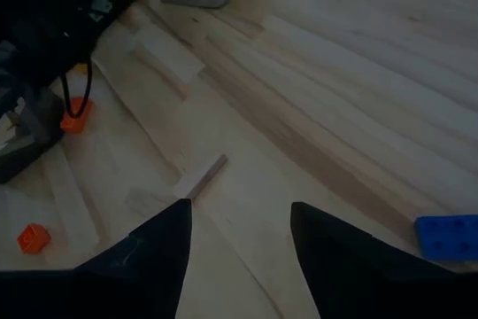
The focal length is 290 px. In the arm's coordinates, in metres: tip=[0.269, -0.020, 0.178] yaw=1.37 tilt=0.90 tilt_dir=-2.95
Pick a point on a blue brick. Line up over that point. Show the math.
Blue brick: pixel (458, 237)
Where the gripper would land: (320, 261)
Offset right in the picture: about 0.104 m
Offset up in the picture: about 0.011 m
Picture right, in the arm's axes = (cos(yaw), sin(yaw)) = (cos(1.37), sin(1.37)) = (0.199, 0.980)
Picture up, in the arm's axes = (-sin(yaw), cos(yaw)) = (-0.980, 0.199)
Move = offset right * picture right + offset up * picture up = 0.104 * (0.199, 0.980) + 0.011 * (-0.980, 0.199) = (0.010, 0.104) m
Target = tip + move = (0.269, -0.020) + (0.010, 0.104) = (0.279, 0.084) m
Length of the move = sqrt(0.010^2 + 0.104^2) = 0.104 m
Already lined up (within 0.02 m)? 0.104 >= 0.02, so no
